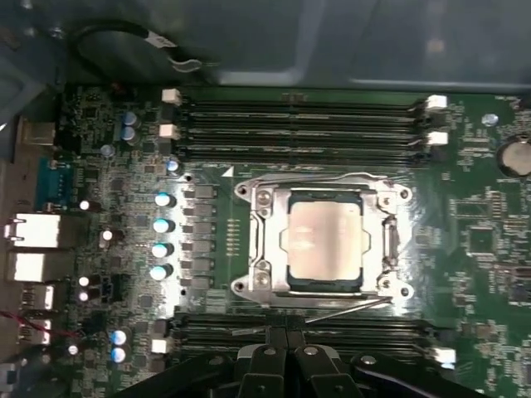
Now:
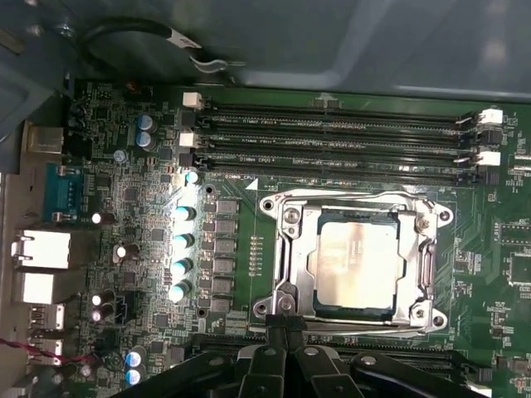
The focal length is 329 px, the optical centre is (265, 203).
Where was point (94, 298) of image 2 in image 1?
[82, 279]
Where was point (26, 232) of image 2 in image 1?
[18, 215]
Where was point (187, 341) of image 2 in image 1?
[170, 317]
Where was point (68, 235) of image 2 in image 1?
[58, 216]
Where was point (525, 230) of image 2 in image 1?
[478, 204]
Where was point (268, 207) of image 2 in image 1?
[243, 192]
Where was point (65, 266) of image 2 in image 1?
[55, 245]
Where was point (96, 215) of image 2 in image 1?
[84, 202]
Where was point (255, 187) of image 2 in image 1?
[230, 174]
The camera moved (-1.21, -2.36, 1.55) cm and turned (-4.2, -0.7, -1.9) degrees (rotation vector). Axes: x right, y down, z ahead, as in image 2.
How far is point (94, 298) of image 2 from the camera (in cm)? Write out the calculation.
In image 1: (82, 279)
Lens distortion: small
With the camera's turn undone = (82, 279) rotated by (4.2, 0.7, 1.9) degrees = (88, 248)
Disparity in y = 248 - 298 = -50 px
Pixels from centre = 248 - 203 = 45 px
Depth = (focal length * move down - pixels from centre * move ahead) / disparity = (329 * (-2.36) - 45 * 1.55) / (-50) = (-776.44 - 69.75) / (-50) = -846.19 / (-50) = 16.9 cm
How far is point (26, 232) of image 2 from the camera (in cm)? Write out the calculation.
In image 1: (18, 215)
Lens distortion: small
With the camera's turn undone = (18, 215) rotated by (4.2, 0.7, 1.9) degrees = (24, 183)
Disparity in y = 183 - 232 = -49 px
Pixels from centre = 183 - 203 = -20 px
Depth = (focal length * move down - pixels from centre * move ahead) / disparity = (329 * (-2.36) - (-20) * 1.55) / (-49) = (-776.44 - (-31)) / (-49) = -745.44 / (-49) = 15.2 cm
